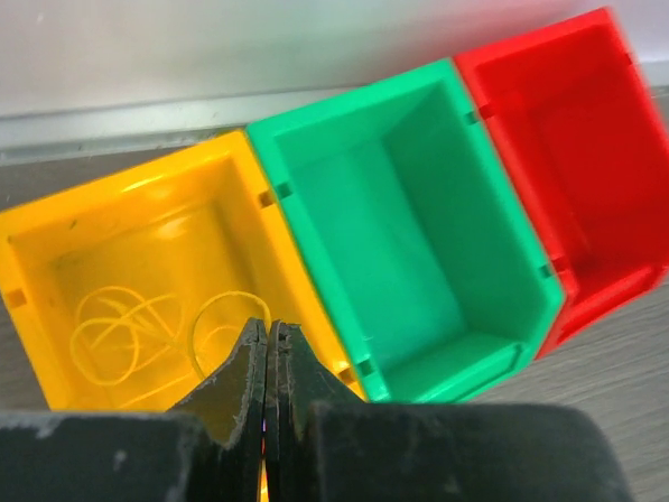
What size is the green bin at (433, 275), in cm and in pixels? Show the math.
Physical span: about 18.0 cm
Opposite edges: (346, 93), (486, 388)
Apparent span = sqrt((486 - 346)^2 + (388 - 93)^2) = 327 px
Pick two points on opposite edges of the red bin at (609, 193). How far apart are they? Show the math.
Physical span: about 18.2 cm
Opposite edges: (541, 29), (629, 301)
Apparent span = sqrt((629 - 541)^2 + (301 - 29)^2) = 286 px
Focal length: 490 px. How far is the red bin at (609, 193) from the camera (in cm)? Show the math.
Depth = focal length * physical span / apparent span = 490 * 18.2 / 286 = 31.2 cm
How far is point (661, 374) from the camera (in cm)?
35.6
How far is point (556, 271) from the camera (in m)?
0.25
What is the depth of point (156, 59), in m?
0.26
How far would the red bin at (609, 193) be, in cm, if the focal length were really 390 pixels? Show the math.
Depth = focal length * physical span / apparent span = 390 * 18.2 / 286 = 24.8 cm
